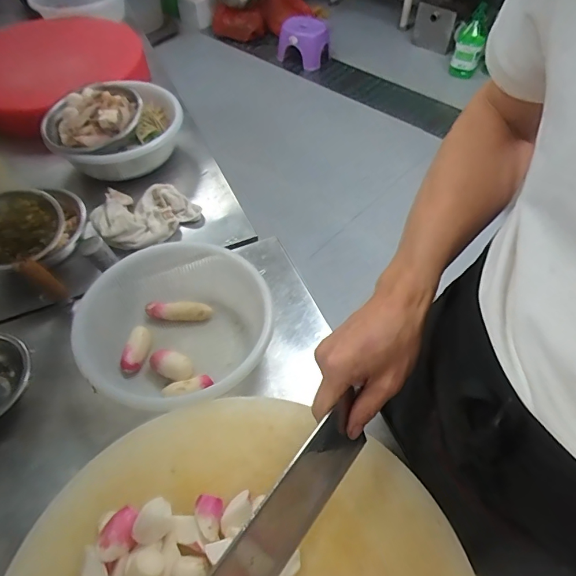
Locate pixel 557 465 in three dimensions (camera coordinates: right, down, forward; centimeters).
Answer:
(18.9, 12.4, 31.1)

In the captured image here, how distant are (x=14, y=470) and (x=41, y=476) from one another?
0.036 metres

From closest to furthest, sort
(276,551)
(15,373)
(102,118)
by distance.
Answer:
(276,551), (15,373), (102,118)

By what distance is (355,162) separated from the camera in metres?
2.154

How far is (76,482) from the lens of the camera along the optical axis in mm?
447

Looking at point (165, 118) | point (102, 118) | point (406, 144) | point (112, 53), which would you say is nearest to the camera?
point (102, 118)

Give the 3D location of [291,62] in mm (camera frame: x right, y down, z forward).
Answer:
(18, -1256, 2476)

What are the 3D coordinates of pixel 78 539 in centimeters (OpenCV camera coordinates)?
(-19.7, 23.7, 41.8)

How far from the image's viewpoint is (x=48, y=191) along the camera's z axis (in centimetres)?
74.4

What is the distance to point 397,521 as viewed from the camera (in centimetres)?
43.0

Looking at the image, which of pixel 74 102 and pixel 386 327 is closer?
pixel 386 327

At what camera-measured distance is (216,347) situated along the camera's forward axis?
25.10 inches

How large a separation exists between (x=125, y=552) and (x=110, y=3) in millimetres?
1197

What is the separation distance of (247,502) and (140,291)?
34.1 centimetres

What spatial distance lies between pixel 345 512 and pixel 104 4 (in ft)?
4.042

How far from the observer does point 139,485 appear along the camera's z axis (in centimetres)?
45.1

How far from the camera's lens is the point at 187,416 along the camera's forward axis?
1.620 ft

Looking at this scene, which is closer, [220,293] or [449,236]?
[449,236]

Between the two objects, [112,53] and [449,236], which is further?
[112,53]

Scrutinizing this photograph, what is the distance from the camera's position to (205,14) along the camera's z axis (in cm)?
245.7

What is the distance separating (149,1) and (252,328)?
223.7 centimetres

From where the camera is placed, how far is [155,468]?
462mm

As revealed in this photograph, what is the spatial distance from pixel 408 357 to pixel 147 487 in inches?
11.53
